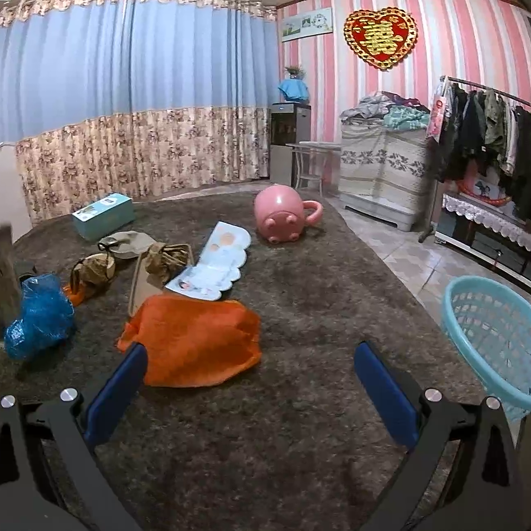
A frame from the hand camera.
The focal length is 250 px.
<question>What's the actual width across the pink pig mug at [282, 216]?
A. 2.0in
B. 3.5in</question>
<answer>B</answer>
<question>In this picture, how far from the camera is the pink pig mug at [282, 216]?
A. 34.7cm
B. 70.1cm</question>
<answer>A</answer>
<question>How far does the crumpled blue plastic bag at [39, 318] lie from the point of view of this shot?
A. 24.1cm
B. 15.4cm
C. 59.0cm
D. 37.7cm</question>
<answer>B</answer>
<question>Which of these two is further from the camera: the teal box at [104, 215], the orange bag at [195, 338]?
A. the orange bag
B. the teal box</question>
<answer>B</answer>
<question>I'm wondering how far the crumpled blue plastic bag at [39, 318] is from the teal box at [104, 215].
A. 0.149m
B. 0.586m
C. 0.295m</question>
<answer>C</answer>
